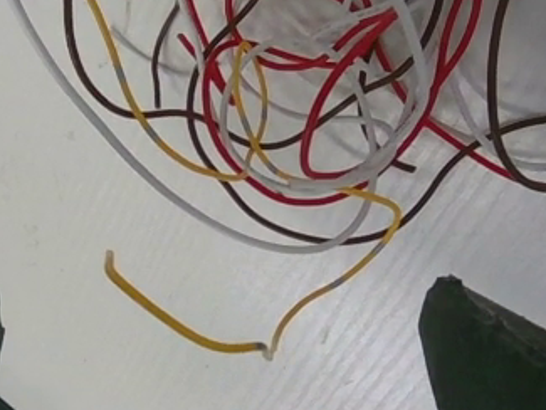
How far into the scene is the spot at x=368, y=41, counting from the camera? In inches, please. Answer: 7.8
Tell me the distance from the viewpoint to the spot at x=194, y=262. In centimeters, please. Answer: 26.3
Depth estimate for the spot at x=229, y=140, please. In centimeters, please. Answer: 21.8
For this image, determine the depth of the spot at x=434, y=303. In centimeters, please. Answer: 14.6
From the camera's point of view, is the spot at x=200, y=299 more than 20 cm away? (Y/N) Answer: Y.
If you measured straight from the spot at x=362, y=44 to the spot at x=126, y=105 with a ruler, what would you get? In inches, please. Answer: 3.5
